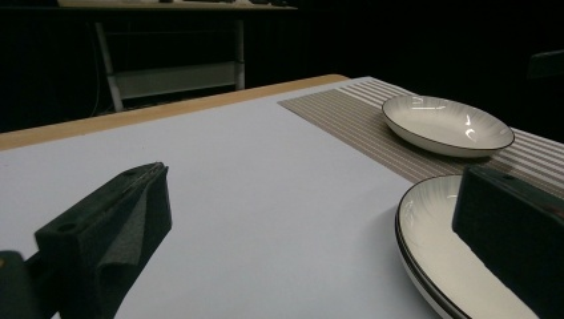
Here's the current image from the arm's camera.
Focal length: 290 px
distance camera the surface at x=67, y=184 About 29.8cm
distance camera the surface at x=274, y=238 About 25.8cm
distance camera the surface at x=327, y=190 About 32.0cm
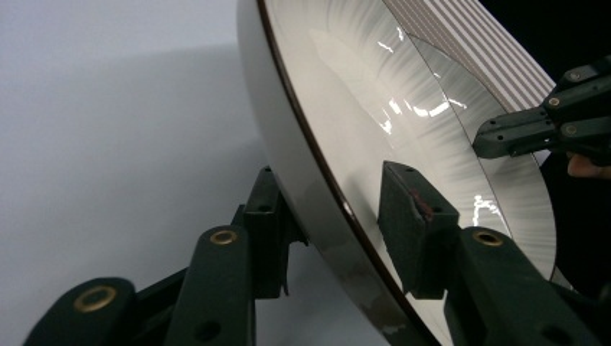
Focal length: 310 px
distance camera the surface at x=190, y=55 About 17.9cm
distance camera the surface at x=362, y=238 About 6.7cm
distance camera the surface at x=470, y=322 About 6.4cm
